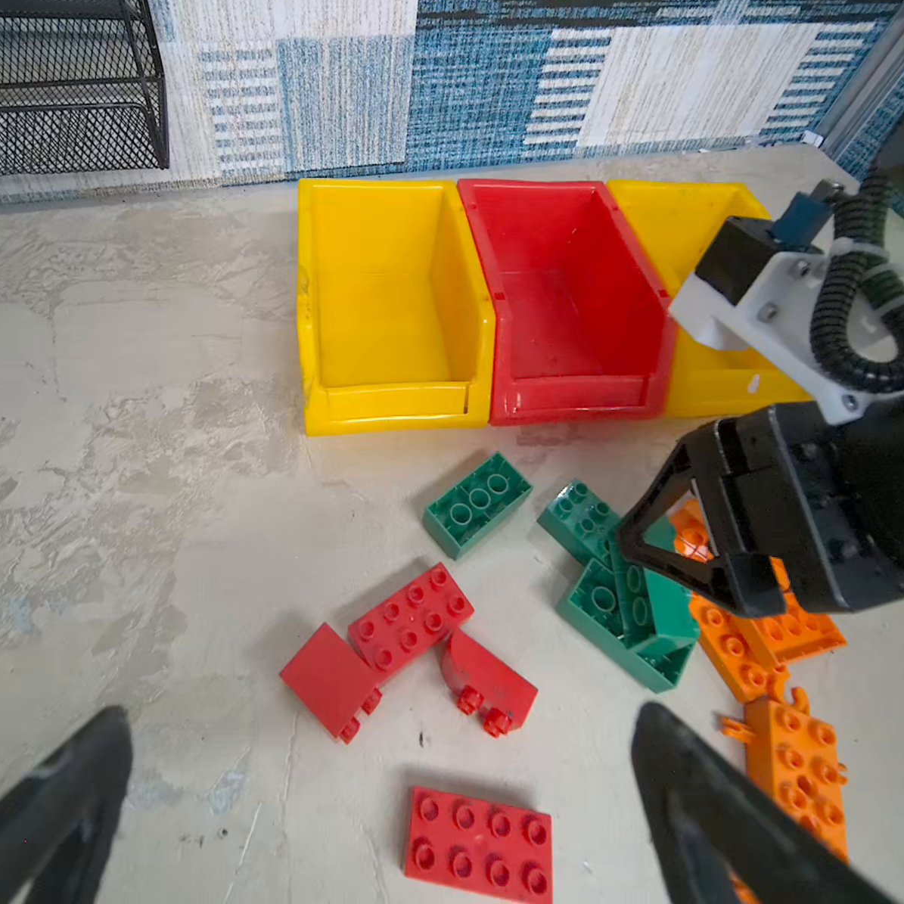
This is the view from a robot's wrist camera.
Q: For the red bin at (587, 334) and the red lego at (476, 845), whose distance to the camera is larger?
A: the red bin
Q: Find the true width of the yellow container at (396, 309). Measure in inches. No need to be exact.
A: 5 inches
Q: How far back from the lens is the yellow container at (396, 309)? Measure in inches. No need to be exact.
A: 16 inches
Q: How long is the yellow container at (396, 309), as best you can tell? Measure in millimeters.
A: 181 millimeters
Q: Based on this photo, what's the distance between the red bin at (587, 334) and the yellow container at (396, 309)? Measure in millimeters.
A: 158 millimeters
